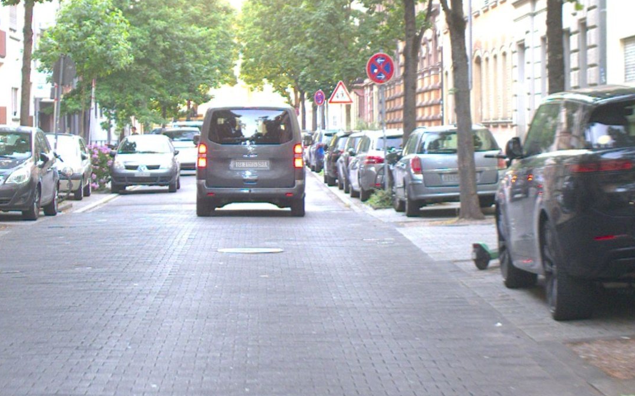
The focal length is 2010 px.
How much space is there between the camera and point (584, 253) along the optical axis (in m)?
14.9

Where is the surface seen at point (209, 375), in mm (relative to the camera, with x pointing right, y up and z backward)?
(-684, -1122, -12758)

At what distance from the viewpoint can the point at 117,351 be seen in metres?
14.0

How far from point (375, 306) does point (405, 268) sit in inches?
167

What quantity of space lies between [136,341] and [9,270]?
24.6 feet

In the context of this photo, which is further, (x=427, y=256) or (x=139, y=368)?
(x=427, y=256)

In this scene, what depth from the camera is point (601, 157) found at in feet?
48.6

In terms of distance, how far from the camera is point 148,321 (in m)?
16.0

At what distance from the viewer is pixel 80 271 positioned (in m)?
21.6

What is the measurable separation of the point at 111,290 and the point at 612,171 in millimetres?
5950

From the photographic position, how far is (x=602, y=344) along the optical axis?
1440 centimetres

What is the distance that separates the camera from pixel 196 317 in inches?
651

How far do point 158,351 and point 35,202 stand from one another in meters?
18.7

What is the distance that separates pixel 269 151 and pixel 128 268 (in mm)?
11761

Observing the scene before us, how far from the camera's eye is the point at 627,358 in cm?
1372

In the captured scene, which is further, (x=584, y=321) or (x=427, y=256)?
(x=427, y=256)

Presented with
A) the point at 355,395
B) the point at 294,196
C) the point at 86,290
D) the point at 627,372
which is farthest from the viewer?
the point at 294,196

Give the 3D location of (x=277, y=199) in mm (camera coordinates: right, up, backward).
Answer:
(-678, -28, -34086)

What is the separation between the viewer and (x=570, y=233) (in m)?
15.3

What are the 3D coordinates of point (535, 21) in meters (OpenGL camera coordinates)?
(5.46, 4.41, -50.68)

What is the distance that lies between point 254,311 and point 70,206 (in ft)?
61.9

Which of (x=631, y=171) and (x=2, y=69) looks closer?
(x=631, y=171)

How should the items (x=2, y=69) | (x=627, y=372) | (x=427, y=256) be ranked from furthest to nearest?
(x=2, y=69) > (x=427, y=256) > (x=627, y=372)
